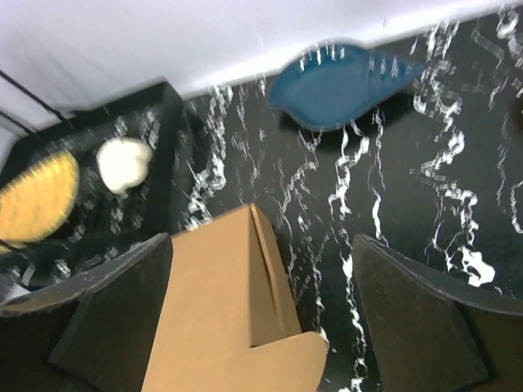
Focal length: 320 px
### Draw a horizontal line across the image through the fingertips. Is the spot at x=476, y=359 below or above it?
below

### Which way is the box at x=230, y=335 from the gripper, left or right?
left

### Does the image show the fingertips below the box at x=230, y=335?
no

